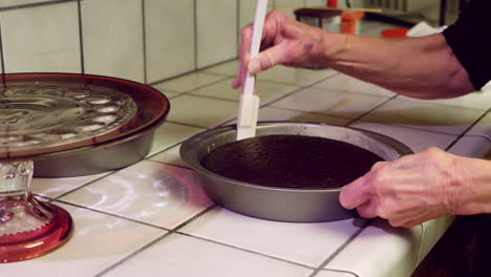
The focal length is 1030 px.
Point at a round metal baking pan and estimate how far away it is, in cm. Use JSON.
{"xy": [279, 195], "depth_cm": 104.8}
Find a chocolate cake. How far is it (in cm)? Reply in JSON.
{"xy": [290, 162], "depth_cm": 114.1}
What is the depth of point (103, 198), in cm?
114.2
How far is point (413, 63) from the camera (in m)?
1.435
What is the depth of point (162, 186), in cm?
118.2
